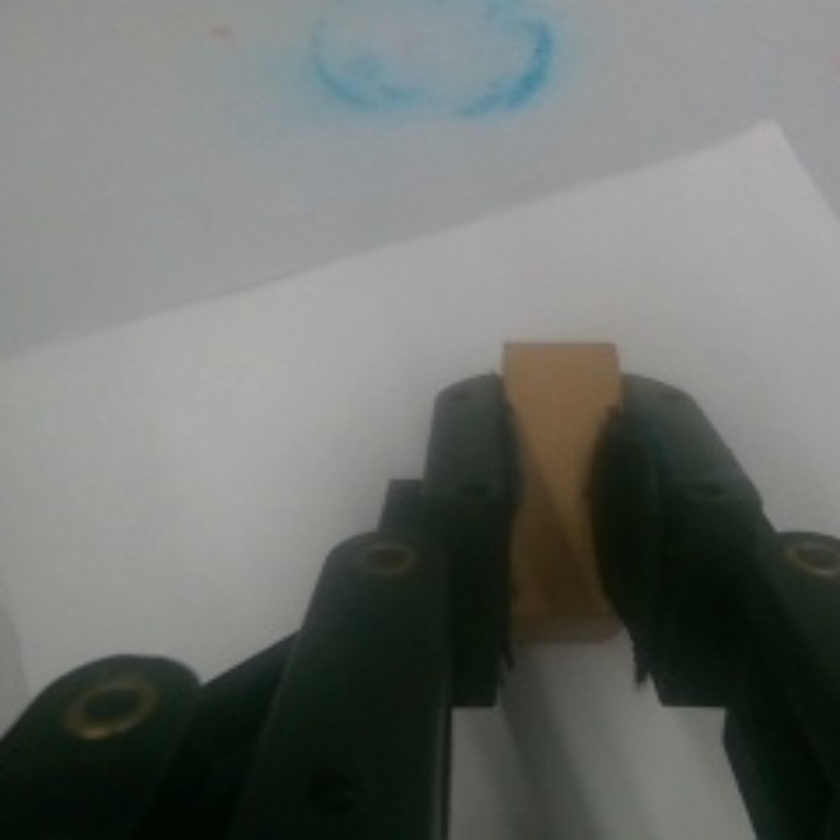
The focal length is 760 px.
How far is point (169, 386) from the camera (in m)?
0.122
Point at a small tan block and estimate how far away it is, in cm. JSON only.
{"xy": [561, 474], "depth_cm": 9.5}
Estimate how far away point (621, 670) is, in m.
0.103
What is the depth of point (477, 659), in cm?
7.9
